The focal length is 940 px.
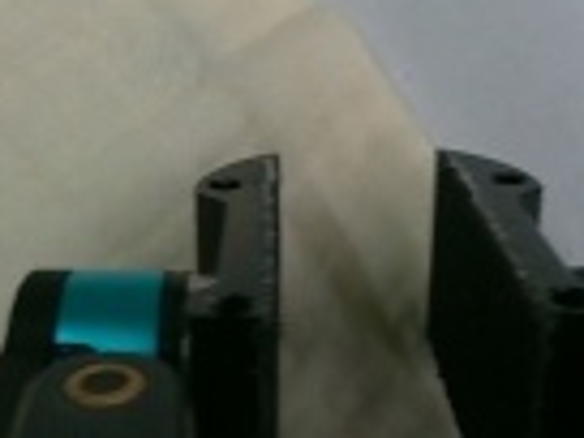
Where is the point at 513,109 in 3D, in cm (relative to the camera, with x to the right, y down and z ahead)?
(2.8, -1.4, 11.9)

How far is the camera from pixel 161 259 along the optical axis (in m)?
0.100

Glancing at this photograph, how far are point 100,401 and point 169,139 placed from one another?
2.33 inches

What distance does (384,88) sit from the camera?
0.120 meters

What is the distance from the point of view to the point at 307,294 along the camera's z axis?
0.099 metres

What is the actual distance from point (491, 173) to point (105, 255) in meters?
0.042

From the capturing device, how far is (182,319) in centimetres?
7.6

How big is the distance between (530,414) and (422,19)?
65 mm

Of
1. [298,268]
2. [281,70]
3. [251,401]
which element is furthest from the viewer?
[281,70]

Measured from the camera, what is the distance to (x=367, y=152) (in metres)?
0.117

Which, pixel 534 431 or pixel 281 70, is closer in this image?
pixel 534 431

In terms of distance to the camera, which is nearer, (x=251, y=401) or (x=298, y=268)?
(x=251, y=401)

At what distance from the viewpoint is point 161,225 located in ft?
0.340

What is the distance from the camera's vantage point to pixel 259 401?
0.232 feet

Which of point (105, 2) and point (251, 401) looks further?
point (105, 2)

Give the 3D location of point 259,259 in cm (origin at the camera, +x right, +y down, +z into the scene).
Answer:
(-0.3, 0.3, 7.6)

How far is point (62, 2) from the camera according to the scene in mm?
126

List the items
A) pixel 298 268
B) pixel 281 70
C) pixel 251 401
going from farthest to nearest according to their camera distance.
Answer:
pixel 281 70, pixel 298 268, pixel 251 401

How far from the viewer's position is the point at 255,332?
0.069 m

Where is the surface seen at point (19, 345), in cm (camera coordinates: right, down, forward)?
(-2.3, 1.0, 7.7)

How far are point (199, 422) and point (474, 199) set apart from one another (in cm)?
3.3

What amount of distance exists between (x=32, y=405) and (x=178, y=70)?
0.066 metres
